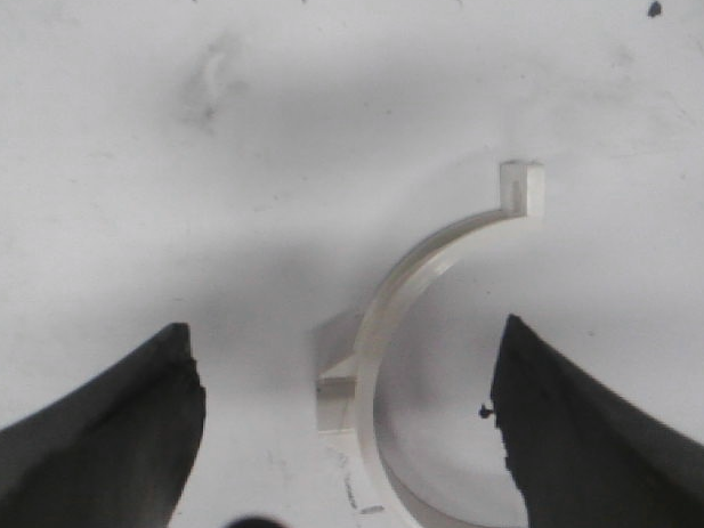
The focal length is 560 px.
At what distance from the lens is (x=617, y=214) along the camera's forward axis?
19.0 centimetres

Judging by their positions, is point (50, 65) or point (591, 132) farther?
point (591, 132)

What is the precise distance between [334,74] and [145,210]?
0.237 ft

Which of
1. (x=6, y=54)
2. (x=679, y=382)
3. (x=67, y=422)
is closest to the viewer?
(x=67, y=422)

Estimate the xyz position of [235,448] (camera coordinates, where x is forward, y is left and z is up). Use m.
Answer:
(0.190, 0.039, -0.061)

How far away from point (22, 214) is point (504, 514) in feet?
0.61

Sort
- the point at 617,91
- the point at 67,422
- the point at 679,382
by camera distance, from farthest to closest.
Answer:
the point at 679,382 → the point at 617,91 → the point at 67,422

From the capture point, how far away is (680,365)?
20.3 cm

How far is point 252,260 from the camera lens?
0.18m

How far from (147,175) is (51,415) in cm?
10.3

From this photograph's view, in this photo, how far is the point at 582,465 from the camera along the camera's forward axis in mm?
90

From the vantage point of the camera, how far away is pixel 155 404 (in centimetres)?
9.9

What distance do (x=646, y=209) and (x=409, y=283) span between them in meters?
0.09

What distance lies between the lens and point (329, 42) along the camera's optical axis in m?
0.17

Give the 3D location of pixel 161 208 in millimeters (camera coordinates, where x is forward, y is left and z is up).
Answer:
(174, 59, 17)

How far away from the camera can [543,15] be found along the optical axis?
176mm

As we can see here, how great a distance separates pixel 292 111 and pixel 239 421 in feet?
0.34

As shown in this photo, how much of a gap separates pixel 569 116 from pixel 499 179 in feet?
0.10

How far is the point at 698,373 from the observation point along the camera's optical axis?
204 mm

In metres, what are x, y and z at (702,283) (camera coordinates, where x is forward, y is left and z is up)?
(0.198, -0.123, -0.007)

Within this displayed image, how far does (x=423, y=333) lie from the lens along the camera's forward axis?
190 millimetres

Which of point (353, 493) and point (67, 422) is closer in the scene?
point (67, 422)

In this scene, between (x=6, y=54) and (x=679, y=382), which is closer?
(x=6, y=54)
